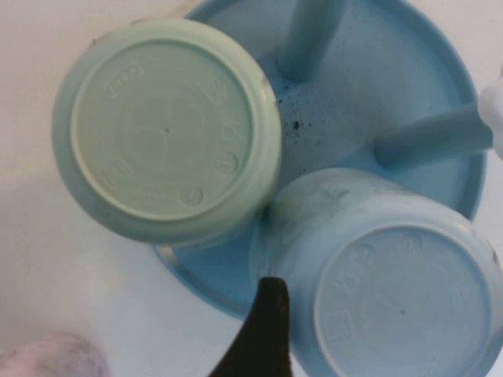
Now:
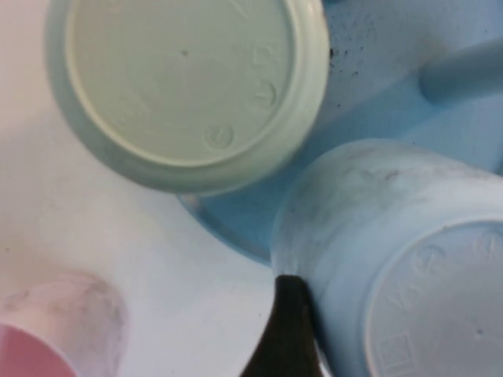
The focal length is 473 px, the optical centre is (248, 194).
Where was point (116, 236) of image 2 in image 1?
[99, 295]
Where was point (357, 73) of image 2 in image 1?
[320, 143]
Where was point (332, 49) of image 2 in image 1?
[297, 122]
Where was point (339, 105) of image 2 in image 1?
[305, 171]
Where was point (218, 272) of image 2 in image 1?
[196, 328]
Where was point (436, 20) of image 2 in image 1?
[387, 98]
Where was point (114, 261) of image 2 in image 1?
[96, 319]
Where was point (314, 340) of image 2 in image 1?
on the gripper
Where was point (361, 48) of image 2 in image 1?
[323, 121]
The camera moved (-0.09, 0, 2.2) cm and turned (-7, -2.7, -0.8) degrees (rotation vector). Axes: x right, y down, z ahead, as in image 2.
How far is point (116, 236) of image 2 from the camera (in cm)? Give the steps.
Same point in image 1: (99, 295)
Lens distortion: small
Corrected for the turn = (99, 295) rotated by (7, 2.7, 0.8) degrees = (125, 233)
Disparity in x = 125 - 116 = 9 px, too small to triangulate
Depth by eye ≈ 25.7 cm
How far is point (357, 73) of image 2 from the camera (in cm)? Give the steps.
Same point in image 1: (320, 143)
Lens distortion: small
Corrected for the turn = (320, 143) rotated by (7, 2.7, 0.8) degrees = (346, 84)
Disparity in x = 346 - 357 = -11 px
Pixels from centre = 346 - 248 = 98 px
Depth = (focal length * move right - pixels from centre * move ahead) / disparity = (473 * (-0.09) - 98 * 2.2) / (-11) = (-42.57 - 215.6) / (-11) = -258.17 / (-11) = 23.5 cm
